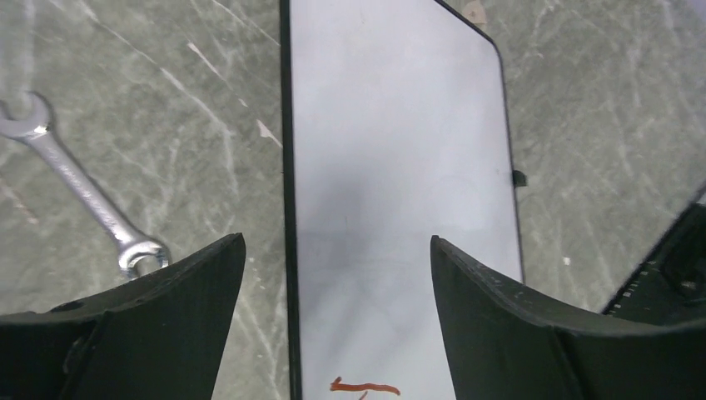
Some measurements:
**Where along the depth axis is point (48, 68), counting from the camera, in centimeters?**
Roughly 35.5 centimeters.

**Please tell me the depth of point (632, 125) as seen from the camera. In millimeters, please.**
Roughly 478 millimeters.

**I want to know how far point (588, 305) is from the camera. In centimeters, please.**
Roughly 43.0 centimeters.

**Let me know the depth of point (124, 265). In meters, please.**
Roughly 0.344 meters.

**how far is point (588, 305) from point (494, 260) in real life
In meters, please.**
Roughly 0.183 meters.

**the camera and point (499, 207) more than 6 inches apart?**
Yes.

